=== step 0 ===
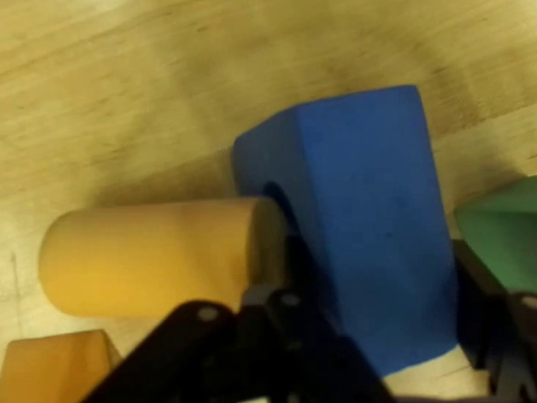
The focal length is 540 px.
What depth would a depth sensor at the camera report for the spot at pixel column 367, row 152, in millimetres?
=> 141mm, roughly.
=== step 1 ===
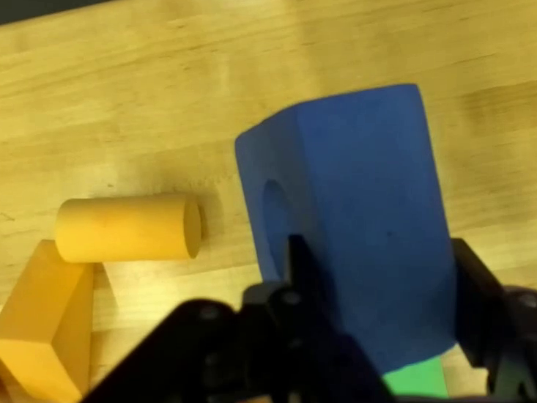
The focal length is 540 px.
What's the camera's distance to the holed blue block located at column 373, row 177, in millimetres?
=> The depth is 142mm.
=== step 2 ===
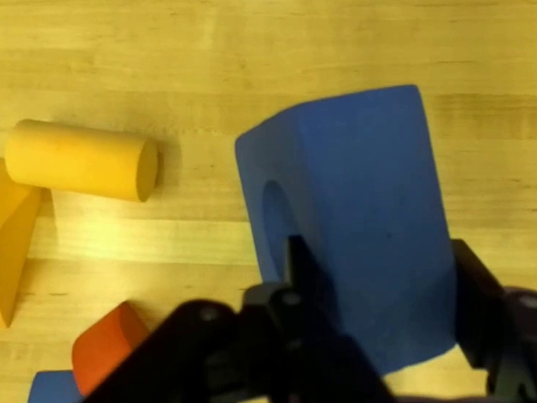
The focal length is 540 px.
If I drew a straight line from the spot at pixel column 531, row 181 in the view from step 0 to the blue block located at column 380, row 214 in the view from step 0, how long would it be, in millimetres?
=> About 101mm apart.
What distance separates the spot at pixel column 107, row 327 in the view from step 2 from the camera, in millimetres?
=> The depth is 311mm.
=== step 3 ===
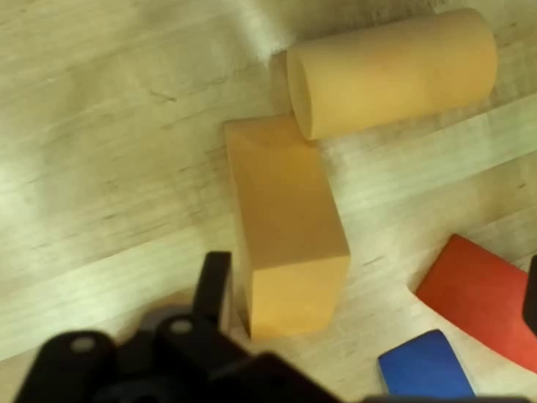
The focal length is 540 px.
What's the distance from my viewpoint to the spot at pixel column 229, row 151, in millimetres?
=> The spot at pixel column 229, row 151 sits about 219mm away.
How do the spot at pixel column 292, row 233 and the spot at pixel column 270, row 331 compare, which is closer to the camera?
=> Pretty sure it's the spot at pixel column 292, row 233.
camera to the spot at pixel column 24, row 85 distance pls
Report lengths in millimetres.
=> That's 214mm.
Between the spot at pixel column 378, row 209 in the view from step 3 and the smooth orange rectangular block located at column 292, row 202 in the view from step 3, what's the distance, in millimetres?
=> About 60mm apart.
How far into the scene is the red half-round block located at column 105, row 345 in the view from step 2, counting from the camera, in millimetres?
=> Roughly 301mm from the viewpoint.
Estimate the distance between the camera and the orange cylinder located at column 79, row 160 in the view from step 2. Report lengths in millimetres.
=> 295mm.
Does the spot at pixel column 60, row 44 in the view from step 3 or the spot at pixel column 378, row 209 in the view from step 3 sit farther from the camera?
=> I'd go with the spot at pixel column 378, row 209 in the view from step 3.
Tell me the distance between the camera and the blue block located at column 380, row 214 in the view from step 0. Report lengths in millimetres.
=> 141mm, roughly.
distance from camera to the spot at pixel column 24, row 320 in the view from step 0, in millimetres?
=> Depth: 209mm.
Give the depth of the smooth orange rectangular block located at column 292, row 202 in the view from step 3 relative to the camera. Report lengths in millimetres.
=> 205mm, roughly.
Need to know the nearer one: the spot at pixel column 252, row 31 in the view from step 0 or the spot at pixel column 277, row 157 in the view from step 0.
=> The spot at pixel column 277, row 157 in the view from step 0.
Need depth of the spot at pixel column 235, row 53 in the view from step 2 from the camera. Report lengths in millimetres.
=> Maybe 328mm.
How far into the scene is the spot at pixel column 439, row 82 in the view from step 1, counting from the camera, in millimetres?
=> About 316mm from the camera.
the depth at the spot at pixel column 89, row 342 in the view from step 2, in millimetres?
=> Around 310mm.
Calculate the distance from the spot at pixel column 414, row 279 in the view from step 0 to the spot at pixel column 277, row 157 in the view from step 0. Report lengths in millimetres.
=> Just about 52mm.
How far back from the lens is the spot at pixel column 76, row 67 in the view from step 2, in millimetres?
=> Close to 337mm.
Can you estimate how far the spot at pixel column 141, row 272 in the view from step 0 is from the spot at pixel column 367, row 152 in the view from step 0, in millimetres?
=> Somewhere around 79mm.
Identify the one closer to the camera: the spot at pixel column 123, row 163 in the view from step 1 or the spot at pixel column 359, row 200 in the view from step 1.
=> The spot at pixel column 359, row 200 in the view from step 1, by the look of it.
